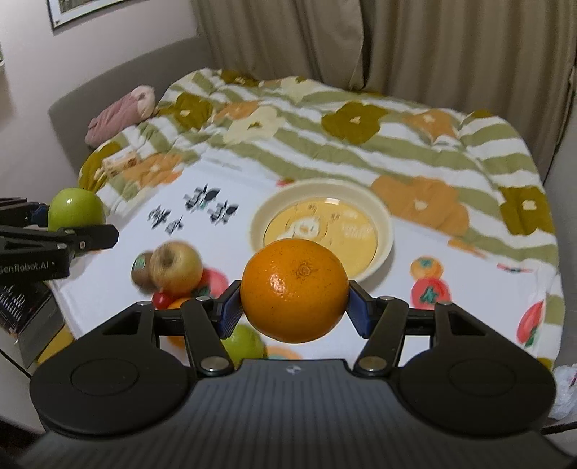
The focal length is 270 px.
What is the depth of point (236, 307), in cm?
11.9
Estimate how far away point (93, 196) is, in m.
0.17
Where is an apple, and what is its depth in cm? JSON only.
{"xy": [175, 262], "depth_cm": 31.4}
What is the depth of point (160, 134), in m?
1.04
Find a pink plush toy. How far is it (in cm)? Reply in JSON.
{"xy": [135, 108], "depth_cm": 100.5}
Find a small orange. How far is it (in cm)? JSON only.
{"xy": [295, 284], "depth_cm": 11.3}
